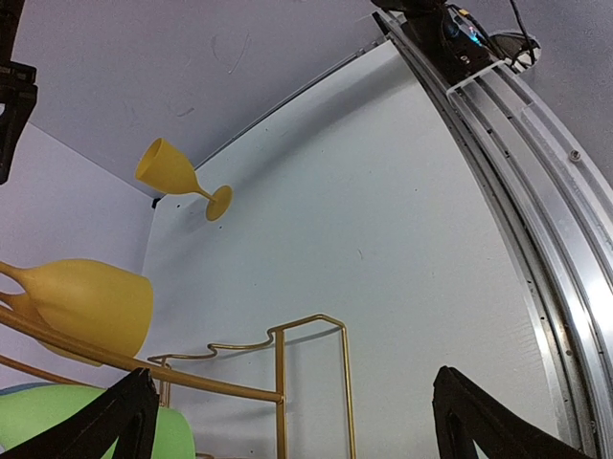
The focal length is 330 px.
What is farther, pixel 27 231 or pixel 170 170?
pixel 27 231

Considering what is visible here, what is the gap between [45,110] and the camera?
0.595 meters

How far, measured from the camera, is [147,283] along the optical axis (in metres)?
0.276

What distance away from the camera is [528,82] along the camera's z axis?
0.287 meters

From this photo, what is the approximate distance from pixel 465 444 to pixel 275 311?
1.119 feet

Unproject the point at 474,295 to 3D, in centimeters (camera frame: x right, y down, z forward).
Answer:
(15.9, 6.4, 25.9)

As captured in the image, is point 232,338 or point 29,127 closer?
point 232,338

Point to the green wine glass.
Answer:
(43, 411)

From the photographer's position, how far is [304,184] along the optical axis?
47.7cm

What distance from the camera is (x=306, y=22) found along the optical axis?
21.15 inches

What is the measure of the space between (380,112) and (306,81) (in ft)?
0.867

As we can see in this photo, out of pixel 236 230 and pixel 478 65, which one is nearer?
pixel 478 65

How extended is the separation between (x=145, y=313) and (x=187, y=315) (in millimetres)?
286

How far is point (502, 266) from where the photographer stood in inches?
9.94

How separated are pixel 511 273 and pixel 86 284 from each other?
14.19 inches

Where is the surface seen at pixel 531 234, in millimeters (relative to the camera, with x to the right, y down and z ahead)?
(209, 10, 241)

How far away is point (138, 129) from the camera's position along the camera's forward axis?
27.23 inches

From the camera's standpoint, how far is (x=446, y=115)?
36.4 centimetres
